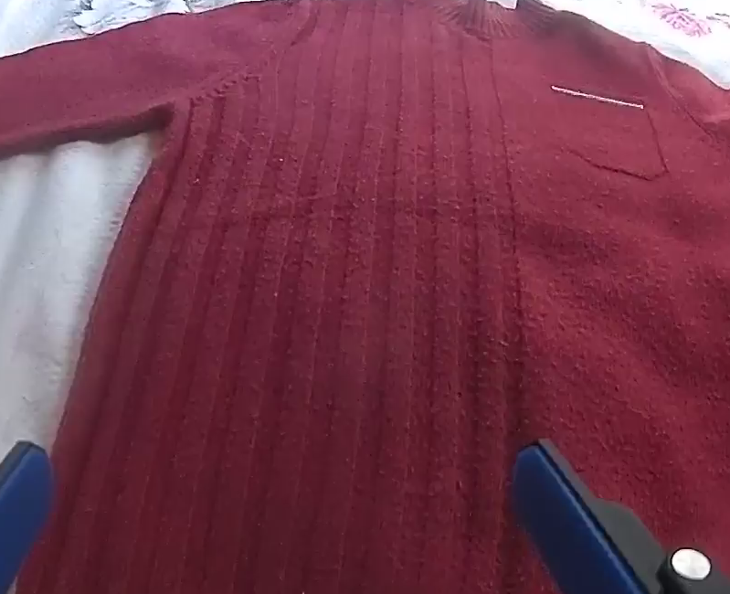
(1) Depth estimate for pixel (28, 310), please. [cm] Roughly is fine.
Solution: 28
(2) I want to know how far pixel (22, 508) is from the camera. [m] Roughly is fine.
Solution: 0.09
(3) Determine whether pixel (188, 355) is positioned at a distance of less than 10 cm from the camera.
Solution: no
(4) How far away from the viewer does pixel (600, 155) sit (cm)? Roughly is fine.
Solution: 37
